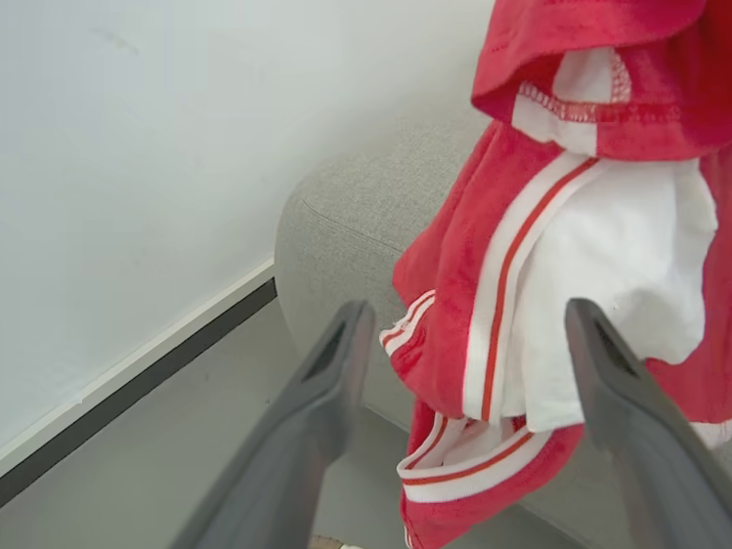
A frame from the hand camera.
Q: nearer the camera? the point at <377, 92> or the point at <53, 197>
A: The point at <53, 197> is in front.
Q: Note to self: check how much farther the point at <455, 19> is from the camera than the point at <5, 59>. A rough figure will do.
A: About 42 cm.
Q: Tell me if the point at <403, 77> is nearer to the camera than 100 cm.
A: yes
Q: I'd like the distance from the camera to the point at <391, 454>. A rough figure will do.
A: The camera is 62 cm from the point at <391, 454>.
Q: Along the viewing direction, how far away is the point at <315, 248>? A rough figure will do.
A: Depth: 50 cm.
